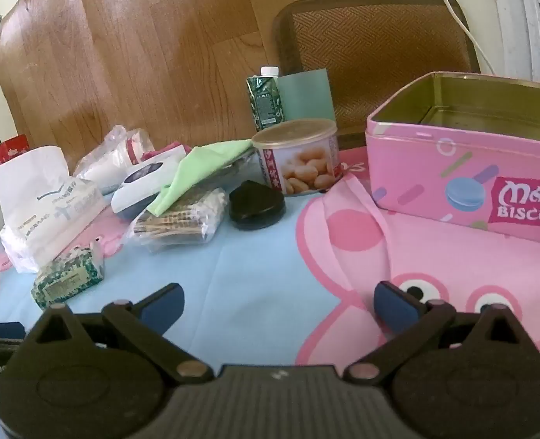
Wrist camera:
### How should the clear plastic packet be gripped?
Gently, without crushing it

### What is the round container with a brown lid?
It is a can with nuts pictured on its label.

### Find the real distance, not the image one, between the green carton at [266, 99] and the spot at [492, 256]. Use inches. Tell me briefly.
Around 14.5 inches, point to point.

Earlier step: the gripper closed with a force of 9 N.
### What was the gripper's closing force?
9 N

### I want to know how far the spot at [340, 71] is from the camera. Use inches. Tell me briefly.
Approximately 16.2 inches.

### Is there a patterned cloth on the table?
Yes, there is

